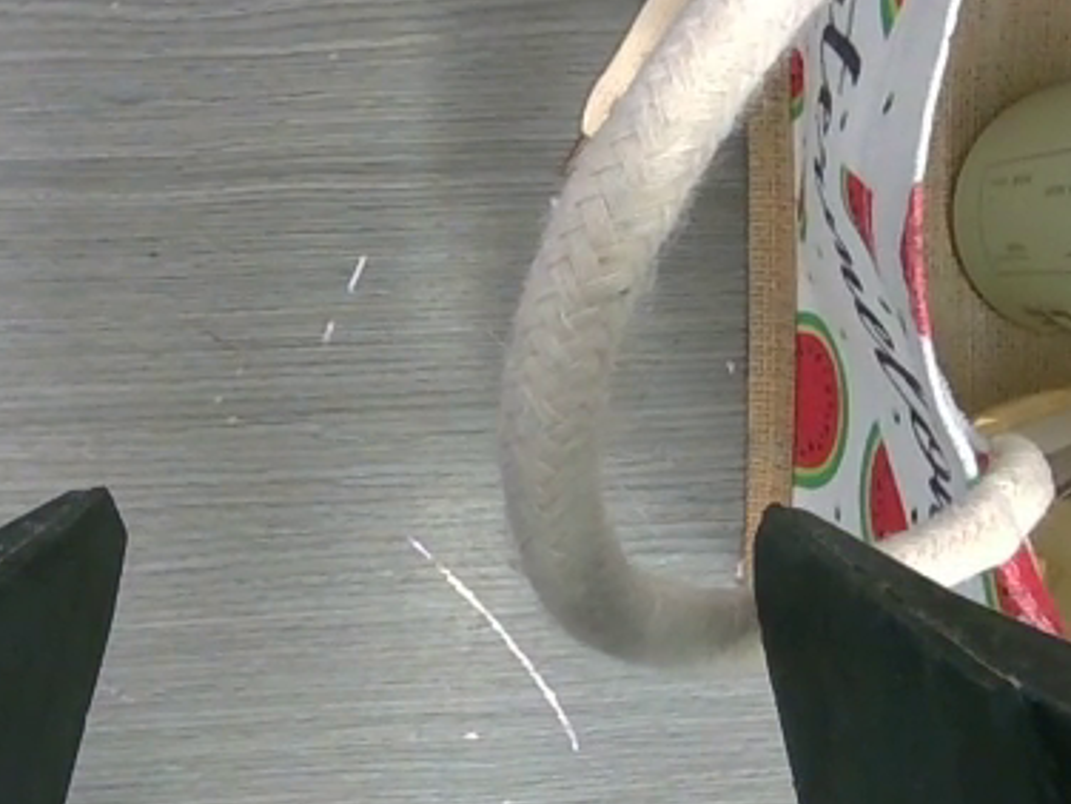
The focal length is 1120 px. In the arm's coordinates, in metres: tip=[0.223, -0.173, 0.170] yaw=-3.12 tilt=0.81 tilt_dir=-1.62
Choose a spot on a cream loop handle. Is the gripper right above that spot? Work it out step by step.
Cream loop handle: pixel (616, 178)
Spot straight below the gripper: (393, 417)
Gap right in the picture ≈ 0.012 m
Gap up in the picture ≈ 0.040 m
Picture right, in the arm's axes = (cos(yaw), sin(yaw)) = (cos(-3.12), sin(-3.12)) = (-1.000, -0.022)
Picture up, in the arm's axes = (-sin(yaw), cos(yaw)) = (0.022, -1.000)
Move = gap right × picture right + gap up × picture up = 0.012 × (-1.000, -0.022) + 0.040 × (0.022, -1.000) = (-0.011, -0.040) m
Target = tip + move = (0.223, -0.173) + (-0.011, -0.040) = (0.212, -0.213) m
Distance to move = √((-0.011)² + (-0.040)²) = 0.041 m
Lined up (within 0.02 m)? 0.041 ≥ 0.02, so no
